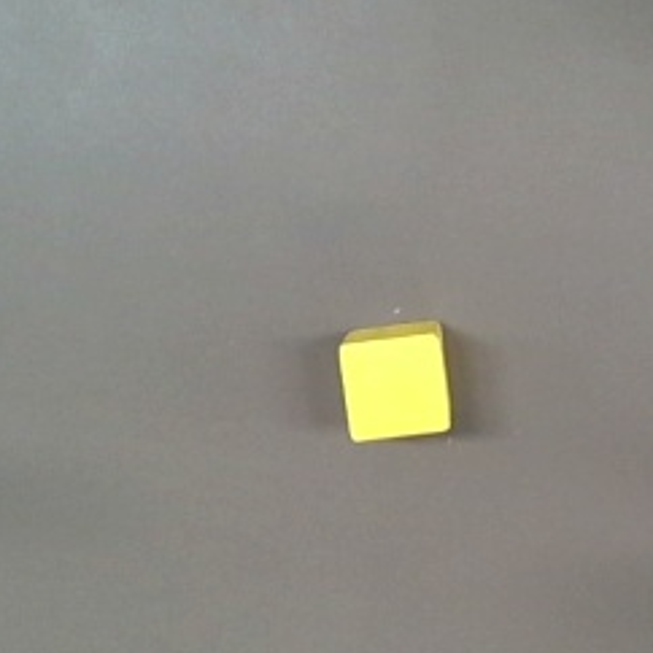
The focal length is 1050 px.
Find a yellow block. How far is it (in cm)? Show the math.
Pixel: (389, 365)
Edges: (388, 328), (401, 435)
Span in the image = sqrt((401 - 388)^2 + (435 - 328)^2) = 108 px
Real span ≈ 5.3 cm
Distance = focal length * real span / span in the image = 1050 * 5.3 / 108 = 51.5 cm
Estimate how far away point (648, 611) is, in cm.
58.3
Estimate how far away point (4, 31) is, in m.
0.535
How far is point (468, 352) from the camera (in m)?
0.559
